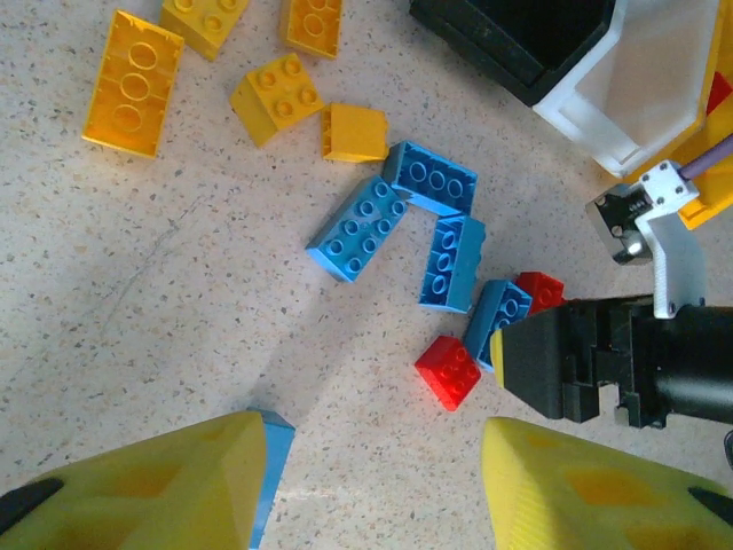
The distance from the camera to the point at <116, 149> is 226 millimetres.
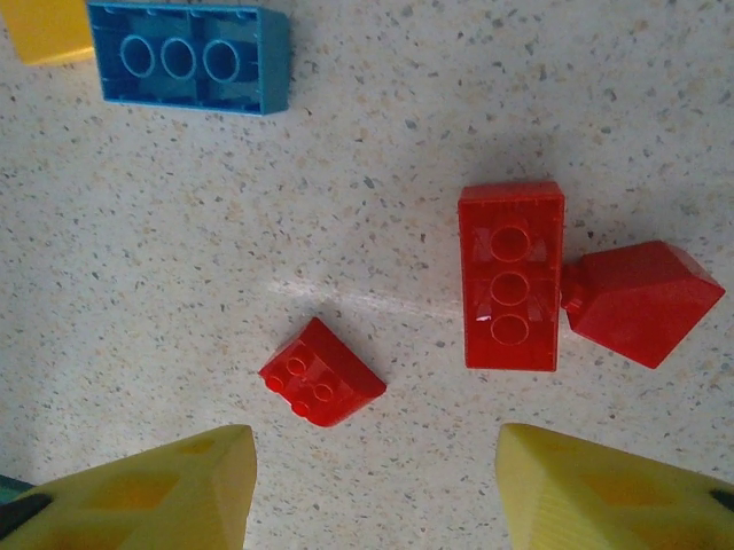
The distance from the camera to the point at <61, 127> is 197 millimetres.
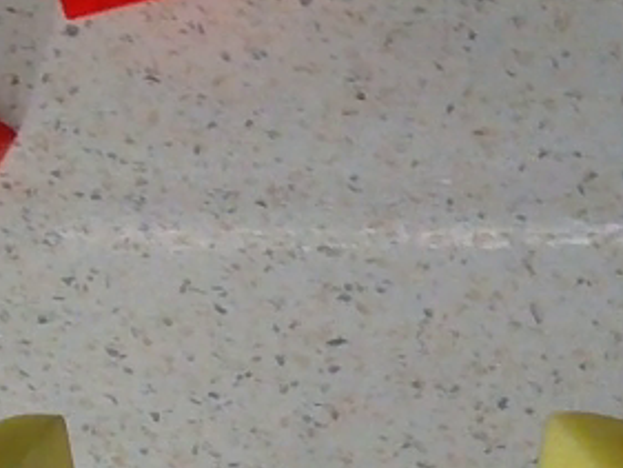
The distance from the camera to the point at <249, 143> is 225 millimetres.
